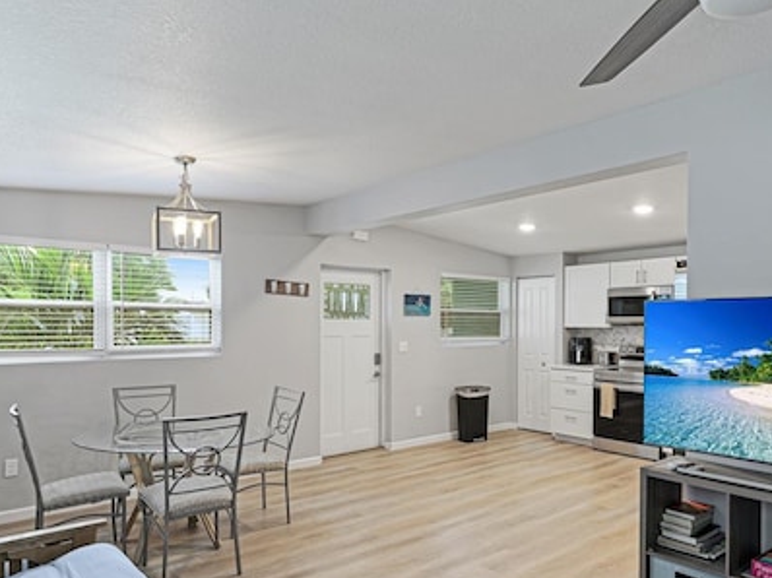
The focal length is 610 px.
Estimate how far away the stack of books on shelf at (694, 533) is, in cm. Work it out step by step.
Edges: (656, 536), (724, 536)
Actual span ≈ 29.9 cm
Apparent span = 724 - 656 = 68 px
Distance from the camera = focal length × actual span / apparent span = 610 × 29.9 / 68 = 268.2 cm
